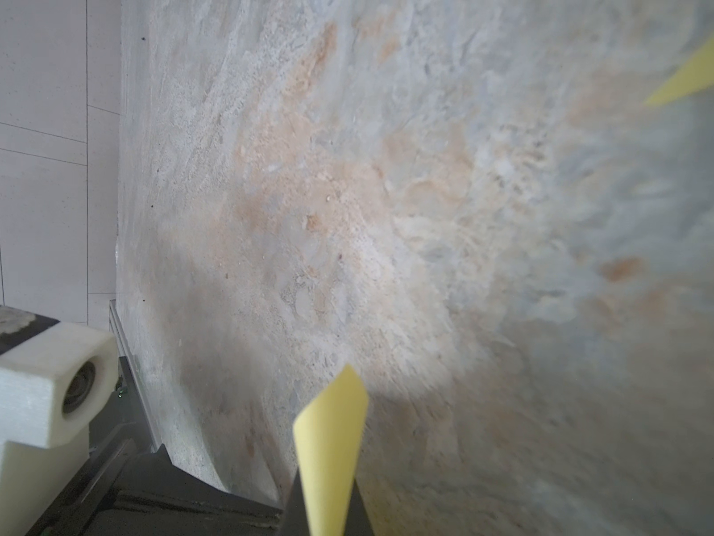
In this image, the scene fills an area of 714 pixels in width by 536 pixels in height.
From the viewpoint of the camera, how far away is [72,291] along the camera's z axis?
0.56m

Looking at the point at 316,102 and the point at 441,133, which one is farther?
the point at 316,102

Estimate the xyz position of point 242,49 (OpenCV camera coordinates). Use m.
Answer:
(-0.067, -0.117, 0.173)

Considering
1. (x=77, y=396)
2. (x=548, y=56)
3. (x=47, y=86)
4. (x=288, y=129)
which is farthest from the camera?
(x=47, y=86)

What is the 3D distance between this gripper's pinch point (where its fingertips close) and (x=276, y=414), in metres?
0.06

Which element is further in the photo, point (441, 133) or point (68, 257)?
point (68, 257)

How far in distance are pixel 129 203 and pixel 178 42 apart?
278 mm

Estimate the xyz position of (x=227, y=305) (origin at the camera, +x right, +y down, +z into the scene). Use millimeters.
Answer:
(-85, 23, 185)

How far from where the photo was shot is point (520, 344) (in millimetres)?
74

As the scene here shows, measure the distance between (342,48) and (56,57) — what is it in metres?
0.68

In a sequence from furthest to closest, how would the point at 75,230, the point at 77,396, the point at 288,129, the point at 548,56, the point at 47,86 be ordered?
the point at 75,230 → the point at 47,86 → the point at 288,129 → the point at 77,396 → the point at 548,56

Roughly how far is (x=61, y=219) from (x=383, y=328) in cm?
72.6

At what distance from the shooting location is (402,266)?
0.316 feet

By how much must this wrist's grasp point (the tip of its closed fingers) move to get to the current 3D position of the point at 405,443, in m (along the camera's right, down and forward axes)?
(0.026, -0.004, 0.002)

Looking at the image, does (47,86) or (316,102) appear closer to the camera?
(316,102)

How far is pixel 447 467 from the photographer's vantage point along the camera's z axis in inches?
3.33

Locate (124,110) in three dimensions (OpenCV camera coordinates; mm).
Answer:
(-380, -239, 458)

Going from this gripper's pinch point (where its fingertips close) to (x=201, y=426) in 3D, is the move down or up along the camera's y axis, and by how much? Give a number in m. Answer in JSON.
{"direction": "down", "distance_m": 0.060}

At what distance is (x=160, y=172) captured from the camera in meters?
0.30

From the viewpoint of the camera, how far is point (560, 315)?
7.0 centimetres

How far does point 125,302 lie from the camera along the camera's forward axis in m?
0.47

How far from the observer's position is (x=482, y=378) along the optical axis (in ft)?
0.26

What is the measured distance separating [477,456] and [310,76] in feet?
0.46

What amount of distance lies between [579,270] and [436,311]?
0.108ft

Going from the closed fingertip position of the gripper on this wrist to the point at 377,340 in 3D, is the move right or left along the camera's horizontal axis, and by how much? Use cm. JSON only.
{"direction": "right", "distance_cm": 1.7}

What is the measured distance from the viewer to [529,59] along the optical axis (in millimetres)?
75

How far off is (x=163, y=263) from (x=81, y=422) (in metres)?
0.23
